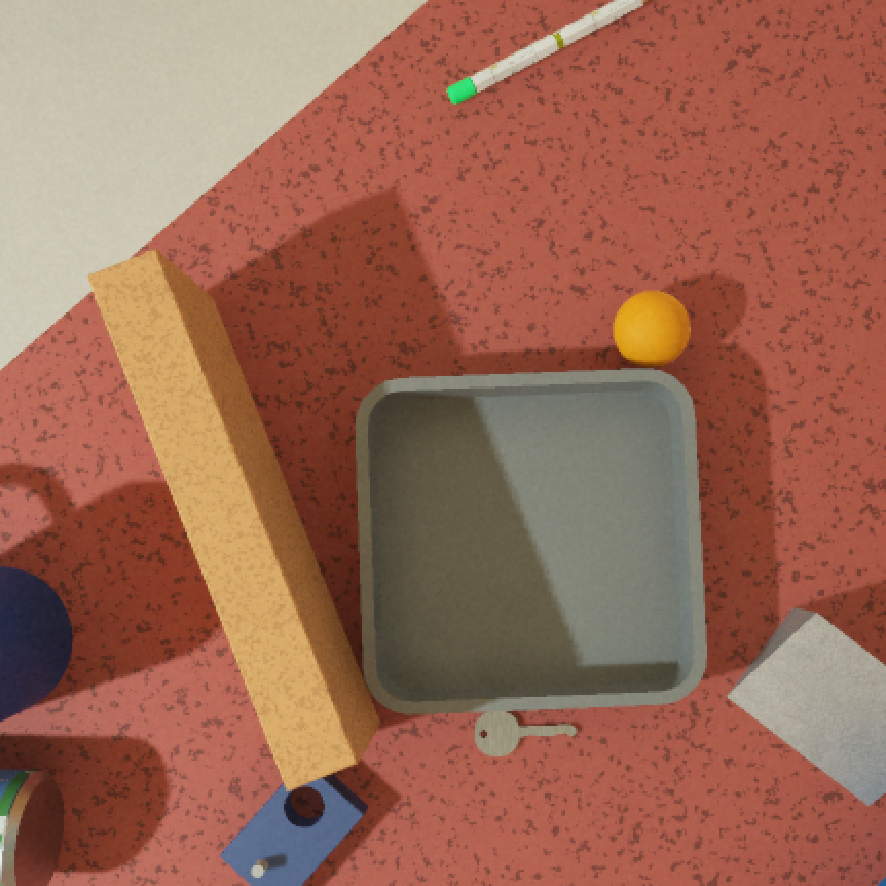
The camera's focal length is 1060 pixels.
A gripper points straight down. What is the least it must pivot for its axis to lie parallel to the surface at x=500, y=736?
90°
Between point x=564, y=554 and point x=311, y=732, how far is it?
6.7 inches
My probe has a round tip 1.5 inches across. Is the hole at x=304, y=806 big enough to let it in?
no
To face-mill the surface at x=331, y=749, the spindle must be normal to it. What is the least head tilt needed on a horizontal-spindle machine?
90°
